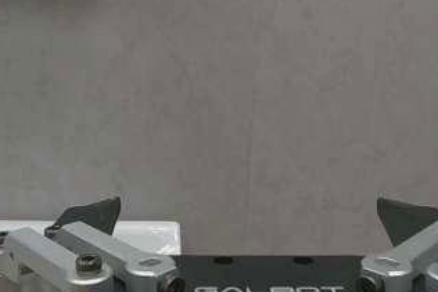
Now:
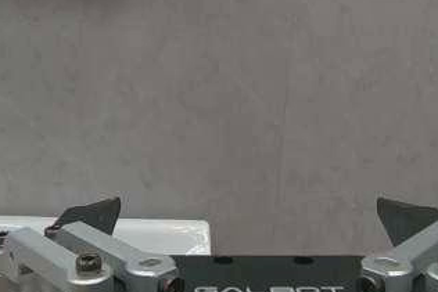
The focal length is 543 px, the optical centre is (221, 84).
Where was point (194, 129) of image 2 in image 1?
[163, 131]
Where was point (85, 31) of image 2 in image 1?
[54, 35]
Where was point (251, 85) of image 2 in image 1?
[219, 87]
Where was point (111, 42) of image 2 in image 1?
[80, 46]
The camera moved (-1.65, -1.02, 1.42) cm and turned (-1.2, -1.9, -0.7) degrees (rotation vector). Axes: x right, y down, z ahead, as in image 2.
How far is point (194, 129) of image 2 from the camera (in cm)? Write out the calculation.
In image 1: (163, 131)
Lens distortion: small
Corrected for the turn = (163, 131) rotated by (1.2, 1.9, 0.7) degrees = (181, 119)
Parallax in x = 181 - 194 = -13 px
Pixels from centre = 181 - 221 = -40 px
Depth = (focal length × move right - pixels from centre × move ahead) / parallax = (543 × (-1.65) - (-40) × 1.42) / (-13) = (-895.95 - (-56.8)) / (-13) = -839.15 / (-13) = 64.5 cm
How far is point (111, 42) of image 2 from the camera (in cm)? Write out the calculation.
In image 1: (80, 46)
Lens distortion: small
Corrected for the turn = (80, 46) rotated by (1.2, 1.9, 0.7) degrees = (99, 33)
Parallax in x = 99 - 111 = -12 px
Pixels from centre = 99 - 221 = -122 px
Depth = (focal length × move right - pixels from centre × move ahead) / parallax = (543 × (-1.65) - (-122) × 1.42) / (-12) = (-895.95 - (-173.24)) / (-12) = -722.71 / (-12) = 60.2 cm
